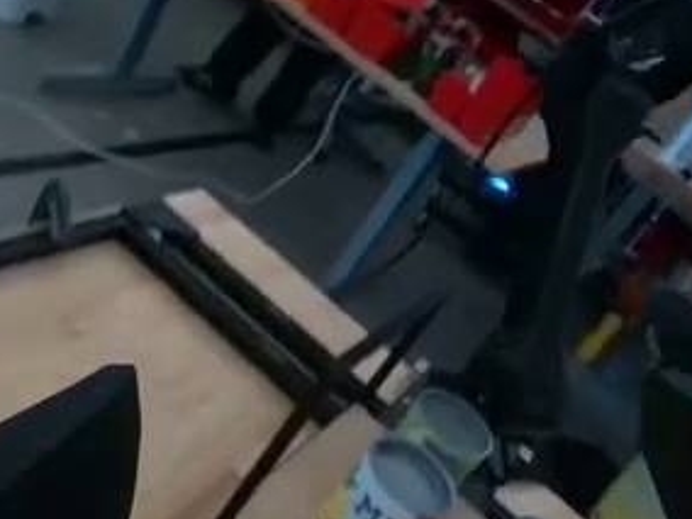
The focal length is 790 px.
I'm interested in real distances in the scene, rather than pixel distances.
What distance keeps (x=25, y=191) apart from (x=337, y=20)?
40.36 inches

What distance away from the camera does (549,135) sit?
0.62 meters

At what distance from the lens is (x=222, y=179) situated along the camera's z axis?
117.92 inches

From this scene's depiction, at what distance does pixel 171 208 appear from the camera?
83.1 centimetres

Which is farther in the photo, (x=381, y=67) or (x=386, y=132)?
(x=386, y=132)

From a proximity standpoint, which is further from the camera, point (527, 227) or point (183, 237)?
point (183, 237)

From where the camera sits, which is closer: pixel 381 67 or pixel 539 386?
pixel 539 386

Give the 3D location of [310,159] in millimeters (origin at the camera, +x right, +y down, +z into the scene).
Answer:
(-154, -428, 3408)

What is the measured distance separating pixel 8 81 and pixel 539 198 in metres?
2.55

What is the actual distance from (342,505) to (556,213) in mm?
279

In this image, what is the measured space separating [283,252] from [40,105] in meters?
0.99

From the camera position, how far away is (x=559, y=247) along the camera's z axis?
2.017 ft

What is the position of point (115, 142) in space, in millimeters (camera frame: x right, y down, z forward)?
(-819, -414, 2796)

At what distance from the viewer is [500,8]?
13.654 ft

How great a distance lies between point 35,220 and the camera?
71.6cm

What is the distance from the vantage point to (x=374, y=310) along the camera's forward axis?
2.77m

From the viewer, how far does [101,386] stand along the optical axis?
0.09 meters
